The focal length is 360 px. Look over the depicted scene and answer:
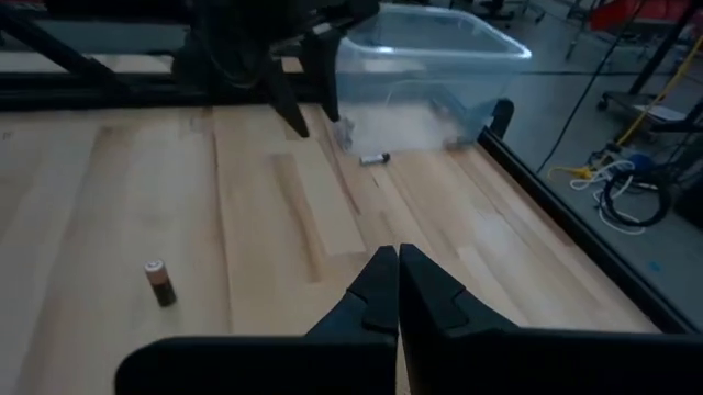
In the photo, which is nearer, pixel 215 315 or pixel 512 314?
pixel 215 315

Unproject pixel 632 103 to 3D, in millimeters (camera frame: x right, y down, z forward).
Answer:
(2131, -738, 2715)

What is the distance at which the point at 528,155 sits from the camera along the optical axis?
2.203 m

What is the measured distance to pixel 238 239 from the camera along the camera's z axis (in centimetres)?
35.2

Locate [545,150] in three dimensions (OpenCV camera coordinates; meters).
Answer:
(1.215, -0.311, 2.263)

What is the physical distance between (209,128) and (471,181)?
1.187ft

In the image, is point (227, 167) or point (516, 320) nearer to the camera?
point (516, 320)

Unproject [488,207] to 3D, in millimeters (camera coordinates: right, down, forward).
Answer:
(167, 10, 444)

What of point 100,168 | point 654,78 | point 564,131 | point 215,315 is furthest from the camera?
point 654,78

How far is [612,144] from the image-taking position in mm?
2298

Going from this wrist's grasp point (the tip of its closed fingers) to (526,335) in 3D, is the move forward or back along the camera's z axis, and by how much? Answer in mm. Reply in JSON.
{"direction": "back", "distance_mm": 72}

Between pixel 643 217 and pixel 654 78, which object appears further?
pixel 654 78

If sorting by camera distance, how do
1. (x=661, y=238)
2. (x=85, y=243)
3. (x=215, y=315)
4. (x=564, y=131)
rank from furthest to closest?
(x=564, y=131) > (x=661, y=238) > (x=85, y=243) > (x=215, y=315)

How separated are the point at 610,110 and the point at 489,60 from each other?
318.1 centimetres

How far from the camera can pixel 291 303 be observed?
309mm

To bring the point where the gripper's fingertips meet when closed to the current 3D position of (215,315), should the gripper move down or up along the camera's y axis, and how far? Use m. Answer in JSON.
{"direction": "down", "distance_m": 0.076}

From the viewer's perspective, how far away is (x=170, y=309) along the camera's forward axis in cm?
28.8

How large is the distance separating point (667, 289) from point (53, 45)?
2.133 meters

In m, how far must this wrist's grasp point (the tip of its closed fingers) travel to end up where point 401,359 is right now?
0.210

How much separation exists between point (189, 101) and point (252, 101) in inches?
3.48

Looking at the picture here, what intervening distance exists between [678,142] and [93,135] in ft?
10.815

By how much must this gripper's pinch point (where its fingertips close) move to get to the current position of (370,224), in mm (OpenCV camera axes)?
(7, 8, 284)

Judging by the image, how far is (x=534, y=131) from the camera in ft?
8.042

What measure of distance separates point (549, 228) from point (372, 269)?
41.7 cm

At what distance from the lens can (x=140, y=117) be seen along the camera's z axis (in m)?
0.480

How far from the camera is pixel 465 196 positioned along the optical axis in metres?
0.455

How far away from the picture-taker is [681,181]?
2.064m
